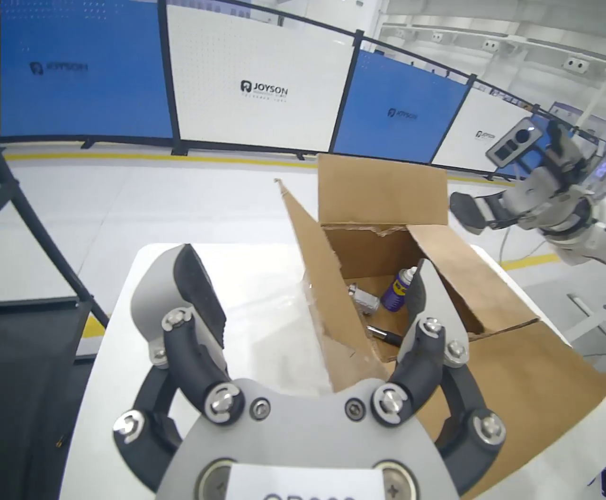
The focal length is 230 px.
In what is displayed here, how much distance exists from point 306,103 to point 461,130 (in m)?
1.998

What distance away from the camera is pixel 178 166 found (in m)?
1.846

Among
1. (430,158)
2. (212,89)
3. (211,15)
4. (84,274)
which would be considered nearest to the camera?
(84,274)

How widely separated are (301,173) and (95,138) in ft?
5.865

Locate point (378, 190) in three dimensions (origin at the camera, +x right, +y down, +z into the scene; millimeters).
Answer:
(130, -110, 418)

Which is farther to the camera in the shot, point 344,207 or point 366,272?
point 366,272

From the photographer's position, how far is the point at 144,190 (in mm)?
1541

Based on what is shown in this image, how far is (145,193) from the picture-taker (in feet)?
4.971

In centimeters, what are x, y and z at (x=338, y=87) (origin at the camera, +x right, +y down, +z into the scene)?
(27.0, -148.5, 202.3)

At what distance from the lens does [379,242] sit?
460 millimetres

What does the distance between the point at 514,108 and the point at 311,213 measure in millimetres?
3023

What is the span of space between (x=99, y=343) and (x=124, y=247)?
1.778ft

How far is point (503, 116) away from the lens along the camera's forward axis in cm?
262.9

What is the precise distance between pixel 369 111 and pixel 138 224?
88.47 inches

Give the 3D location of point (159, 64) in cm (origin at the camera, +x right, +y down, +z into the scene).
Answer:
(-109.6, -135.6, 154.9)

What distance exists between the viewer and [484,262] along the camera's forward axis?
40.4 centimetres

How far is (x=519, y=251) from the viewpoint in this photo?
2029 mm

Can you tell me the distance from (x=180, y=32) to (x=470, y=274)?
7.364 ft

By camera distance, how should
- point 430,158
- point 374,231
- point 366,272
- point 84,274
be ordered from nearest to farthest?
1. point 374,231
2. point 366,272
3. point 84,274
4. point 430,158

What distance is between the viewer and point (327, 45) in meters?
1.762

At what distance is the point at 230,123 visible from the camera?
78.61 inches

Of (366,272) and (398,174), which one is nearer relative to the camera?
(398,174)

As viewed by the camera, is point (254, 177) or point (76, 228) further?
point (254, 177)
